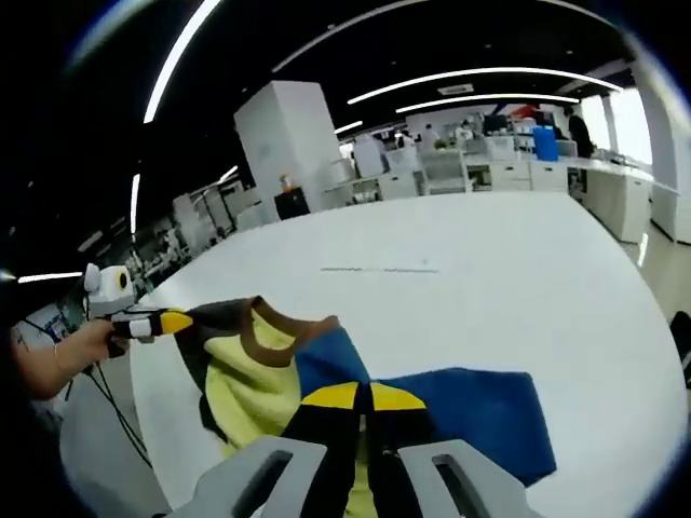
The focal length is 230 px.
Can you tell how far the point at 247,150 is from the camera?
294.9cm

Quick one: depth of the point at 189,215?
426.8cm

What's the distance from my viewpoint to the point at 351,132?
513.9cm

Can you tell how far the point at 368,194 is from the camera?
296.0cm

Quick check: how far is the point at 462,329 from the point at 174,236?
586.7cm

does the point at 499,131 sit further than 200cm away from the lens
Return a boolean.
true

